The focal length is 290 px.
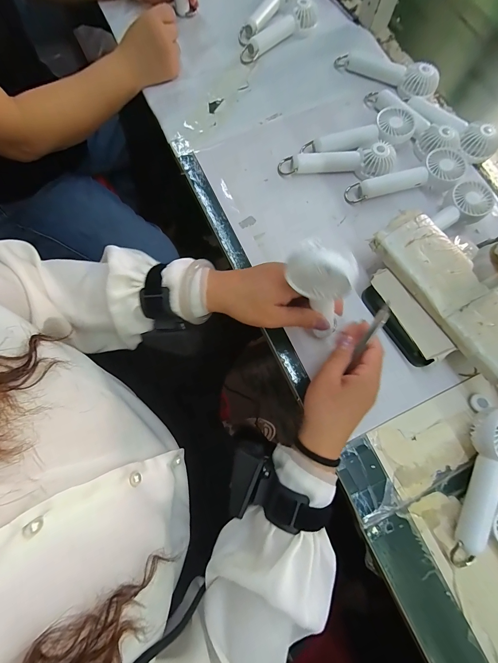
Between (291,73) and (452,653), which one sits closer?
(452,653)

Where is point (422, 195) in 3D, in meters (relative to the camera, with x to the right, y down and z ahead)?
(0.255, -0.199, 0.424)

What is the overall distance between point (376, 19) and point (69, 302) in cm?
67.9

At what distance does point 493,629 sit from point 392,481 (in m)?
0.156

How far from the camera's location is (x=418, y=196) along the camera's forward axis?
42.2 centimetres

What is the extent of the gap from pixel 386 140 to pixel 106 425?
0.507 meters

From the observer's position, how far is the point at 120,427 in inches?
9.38

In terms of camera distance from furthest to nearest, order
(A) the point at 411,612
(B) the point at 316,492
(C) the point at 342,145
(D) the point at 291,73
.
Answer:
(D) the point at 291,73, (C) the point at 342,145, (A) the point at 411,612, (B) the point at 316,492

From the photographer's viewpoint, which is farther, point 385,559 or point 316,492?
point 385,559

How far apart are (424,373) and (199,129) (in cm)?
47.4

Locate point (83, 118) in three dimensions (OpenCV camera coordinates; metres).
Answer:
(-0.242, -0.311, 0.422)

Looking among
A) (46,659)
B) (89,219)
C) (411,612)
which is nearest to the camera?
(46,659)

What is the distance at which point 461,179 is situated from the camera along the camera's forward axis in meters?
0.397

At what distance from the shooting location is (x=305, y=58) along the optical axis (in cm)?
49.5

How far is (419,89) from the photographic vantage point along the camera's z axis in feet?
1.525

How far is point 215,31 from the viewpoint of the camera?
0.501m

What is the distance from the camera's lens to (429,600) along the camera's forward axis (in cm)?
29.1

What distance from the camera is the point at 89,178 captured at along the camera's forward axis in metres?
0.620

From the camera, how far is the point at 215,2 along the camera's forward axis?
1.707 feet

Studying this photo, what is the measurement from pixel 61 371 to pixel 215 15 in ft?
2.186

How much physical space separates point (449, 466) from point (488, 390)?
0.346ft

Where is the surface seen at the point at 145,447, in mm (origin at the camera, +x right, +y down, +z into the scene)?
(-92, 104, 259)

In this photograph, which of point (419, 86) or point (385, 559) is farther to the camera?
point (419, 86)
